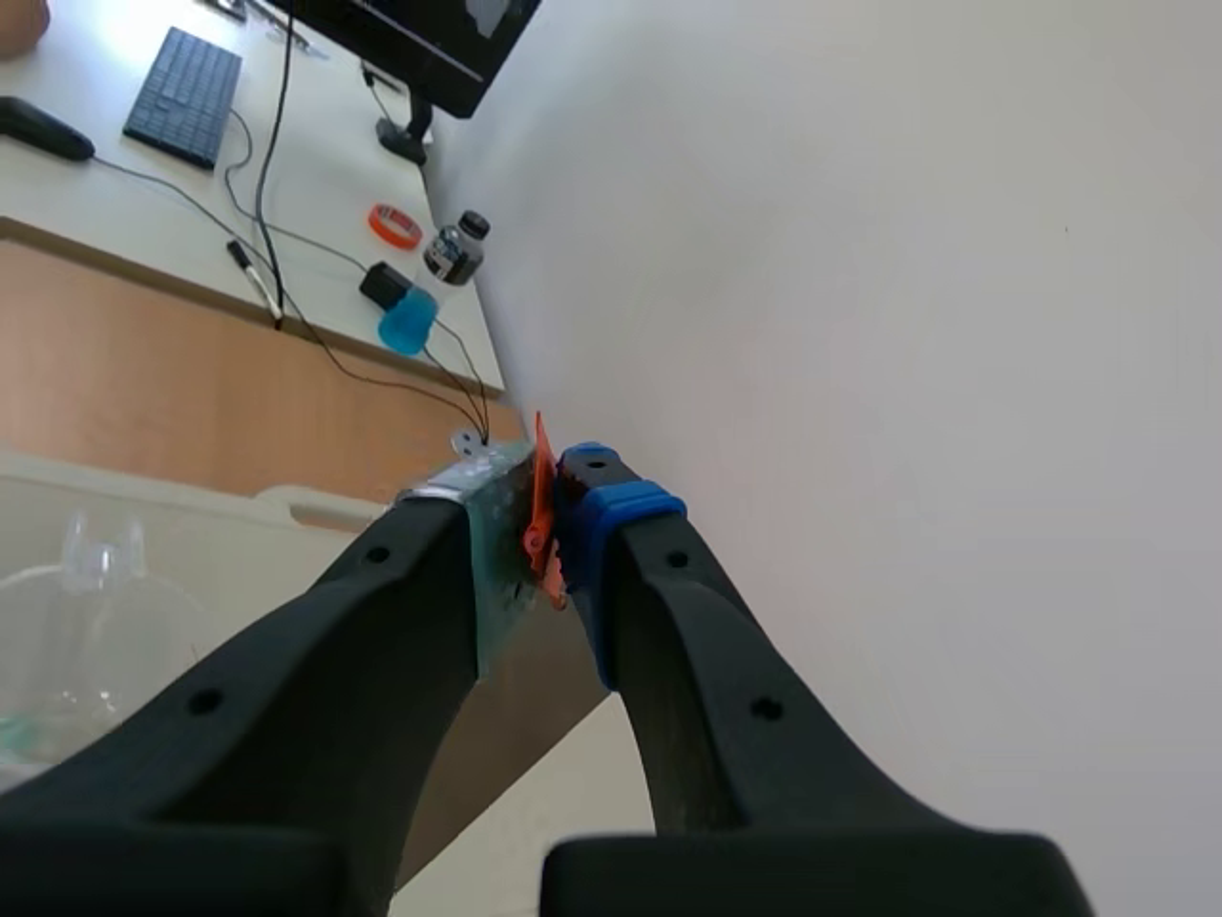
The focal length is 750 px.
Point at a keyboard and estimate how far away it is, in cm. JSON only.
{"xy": [180, 113], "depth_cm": 106.5}
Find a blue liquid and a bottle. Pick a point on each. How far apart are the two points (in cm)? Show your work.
Blue liquid: pixel (405, 325), depth ≈ 103.5 cm
Bottle: pixel (455, 249), depth ≈ 95.8 cm
Offset across the image ≈ 12.1 cm
Depth offset = 103.5 − 95.8 = 7.7 cm
Distance = √(offset across the image² + depth offset²) = √(12.1² + 7.7²) = 14.3 cm
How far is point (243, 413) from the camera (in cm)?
80.2
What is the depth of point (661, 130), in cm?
104.4
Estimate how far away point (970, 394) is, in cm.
63.8
